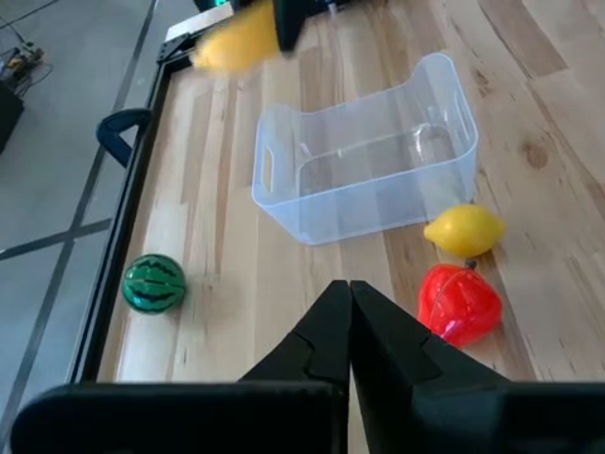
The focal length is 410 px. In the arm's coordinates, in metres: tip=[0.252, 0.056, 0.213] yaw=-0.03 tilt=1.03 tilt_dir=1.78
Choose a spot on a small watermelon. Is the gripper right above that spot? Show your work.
Small watermelon: pixel (154, 284)
Where the gripper would land: (456, 440)
Error right in the image: about -0.254 m
Error up in the image: about 0.145 m
Image right, in the arm's axes = (cos(yaw), sin(yaw)) = (cos(-0.03), sin(-0.03)) = (1.000, -0.030)
Image up, in the arm's axes = (-sin(yaw), cos(yaw)) = (0.030, 1.000)
Move = error right * image right + error up * image up = -0.254 * (1.000, -0.030) + 0.145 * (0.030, 1.000) = (-0.250, 0.153) m
Goal = tip + move = (0.252, 0.056) + (-0.250, 0.153) = (0.002, 0.209) m
Length of the move = sqrt((-0.250)^2 + 0.153^2) = 0.293 m
Lined up (within 0.02 m)? 0.293 >= 0.02, so no
